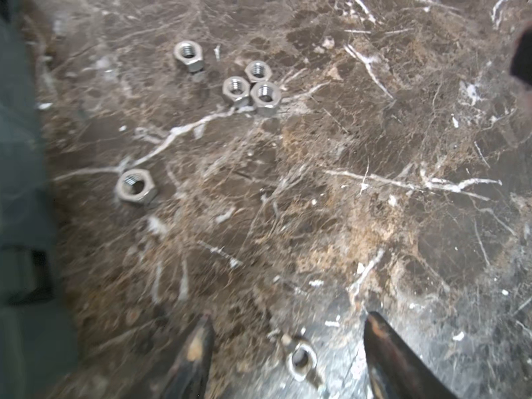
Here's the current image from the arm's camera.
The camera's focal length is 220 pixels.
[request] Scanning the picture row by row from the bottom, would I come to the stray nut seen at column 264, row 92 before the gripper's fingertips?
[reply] No
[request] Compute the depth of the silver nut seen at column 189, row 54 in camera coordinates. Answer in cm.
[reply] Roughly 19.5 cm
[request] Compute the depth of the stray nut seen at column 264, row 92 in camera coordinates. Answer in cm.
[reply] Roughly 19.2 cm
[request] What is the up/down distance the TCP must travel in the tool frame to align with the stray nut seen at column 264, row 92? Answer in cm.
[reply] Up: 7.7 cm
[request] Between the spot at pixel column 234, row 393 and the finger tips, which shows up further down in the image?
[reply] The spot at pixel column 234, row 393
